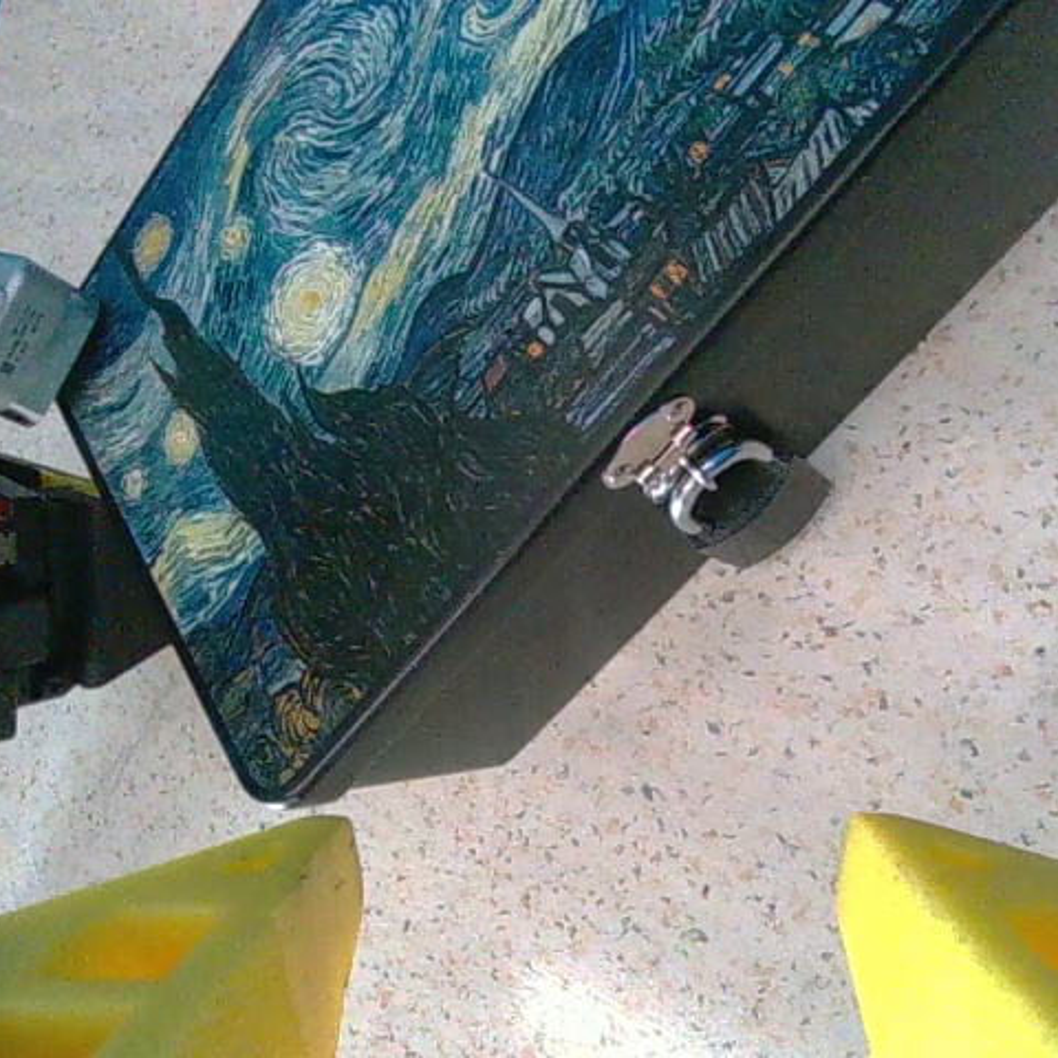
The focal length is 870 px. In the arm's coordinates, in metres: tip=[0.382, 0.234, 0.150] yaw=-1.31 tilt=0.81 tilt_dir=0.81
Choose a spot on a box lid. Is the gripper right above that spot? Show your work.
Box lid: pixel (538, 287)
Spot straight below the gripper: (868, 777)
Error right in the picture ≈ -0.038 m
Error up in the picture ≈ 0.100 m
Picture right, in the arm's axes = (cos(yaw), sin(yaw)) = (cos(-1.31), sin(-1.31)) = (0.258, -0.966)
Picture up, in the arm's axes = (-sin(yaw), cos(yaw)) = (0.966, 0.258)
Move = error right × picture right + error up × picture up = -0.038 × (0.258, -0.966) + 0.100 × (0.966, 0.258) = (0.087, 0.063) m
New position = tip + move = (0.382, 0.234) + (0.087, 0.063) = (0.469, 0.297) m
Distance to move = √(0.087² + 0.063²) = 0.107 m
Lined up (within 0.02 m)? 0.107 ≥ 0.02, so no
